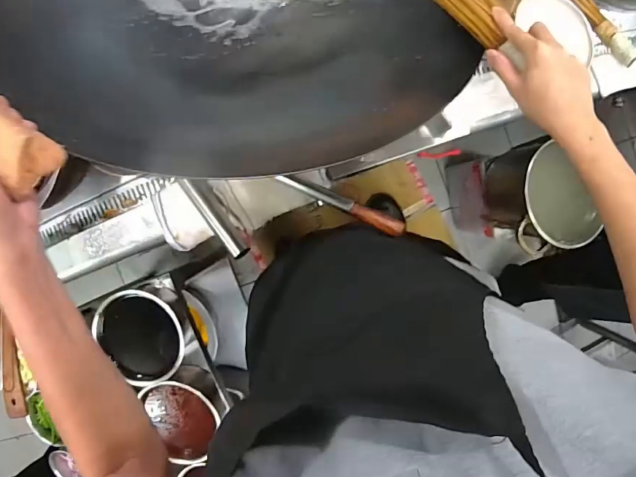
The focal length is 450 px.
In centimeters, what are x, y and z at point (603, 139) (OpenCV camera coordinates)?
(27.8, -9.8, 36.8)

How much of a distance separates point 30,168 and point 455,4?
1.557 feet

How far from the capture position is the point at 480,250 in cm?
154.9

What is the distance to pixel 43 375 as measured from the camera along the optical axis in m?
0.289

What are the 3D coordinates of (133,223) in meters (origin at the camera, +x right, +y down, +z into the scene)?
(-0.331, -0.028, 0.759)

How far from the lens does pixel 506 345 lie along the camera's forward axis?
0.906 ft

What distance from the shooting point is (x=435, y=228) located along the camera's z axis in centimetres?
152.3

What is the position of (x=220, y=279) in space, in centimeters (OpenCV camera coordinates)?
(-29.1, 12.2, 131.3)

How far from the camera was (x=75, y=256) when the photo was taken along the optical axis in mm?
749

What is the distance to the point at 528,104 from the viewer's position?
0.403m

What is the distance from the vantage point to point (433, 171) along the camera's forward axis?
1538mm

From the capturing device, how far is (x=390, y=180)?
1522mm

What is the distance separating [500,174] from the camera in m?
1.050
